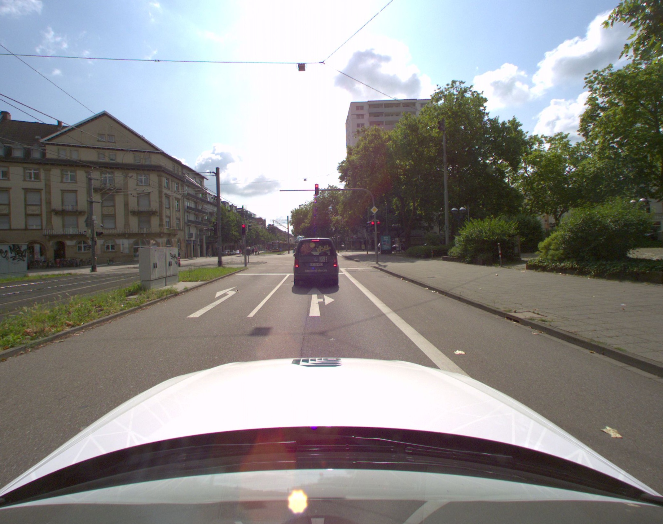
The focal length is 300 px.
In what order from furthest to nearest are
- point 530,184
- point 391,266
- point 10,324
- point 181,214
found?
point 181,214 > point 530,184 > point 391,266 > point 10,324

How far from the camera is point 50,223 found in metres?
42.1

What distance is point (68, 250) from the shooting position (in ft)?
142

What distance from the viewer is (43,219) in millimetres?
41777

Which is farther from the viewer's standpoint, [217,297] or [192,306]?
[217,297]

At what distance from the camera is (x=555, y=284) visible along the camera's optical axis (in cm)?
926

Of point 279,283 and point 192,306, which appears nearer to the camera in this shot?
point 192,306

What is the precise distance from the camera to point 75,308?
6.75m

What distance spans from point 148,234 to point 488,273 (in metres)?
51.7

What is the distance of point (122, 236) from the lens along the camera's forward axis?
46.6 metres

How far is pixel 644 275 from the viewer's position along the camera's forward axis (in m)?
8.76

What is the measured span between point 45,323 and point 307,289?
6808 mm

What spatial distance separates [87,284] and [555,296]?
17.0m

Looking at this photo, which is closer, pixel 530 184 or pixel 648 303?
pixel 648 303

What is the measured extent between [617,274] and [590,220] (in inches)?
77.3

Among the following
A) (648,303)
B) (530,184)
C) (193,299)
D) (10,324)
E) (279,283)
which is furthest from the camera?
(530,184)

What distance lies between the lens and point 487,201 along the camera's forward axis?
38137mm

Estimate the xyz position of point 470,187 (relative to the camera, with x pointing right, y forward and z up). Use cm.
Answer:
(1622, 3621, 880)

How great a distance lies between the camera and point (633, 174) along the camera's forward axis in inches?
1649

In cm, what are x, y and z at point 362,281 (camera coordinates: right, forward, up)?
(122, 1270, -80)

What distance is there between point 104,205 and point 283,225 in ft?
103

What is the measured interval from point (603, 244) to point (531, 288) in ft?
11.9

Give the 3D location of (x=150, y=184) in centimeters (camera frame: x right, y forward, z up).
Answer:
(-3078, 4812, 1284)
